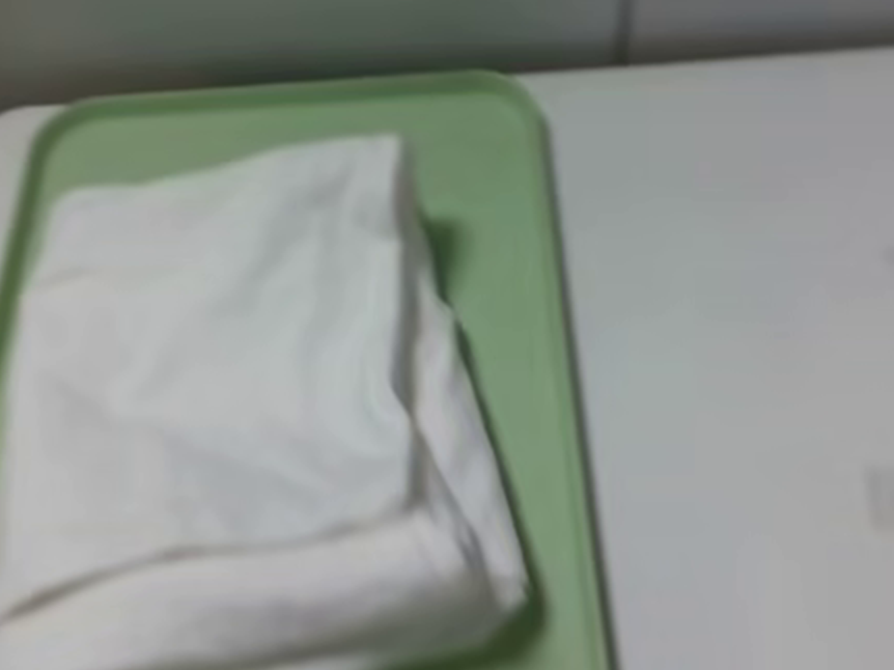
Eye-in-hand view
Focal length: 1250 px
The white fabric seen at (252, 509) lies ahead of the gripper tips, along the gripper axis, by 27.3 cm.
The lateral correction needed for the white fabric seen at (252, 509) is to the left.
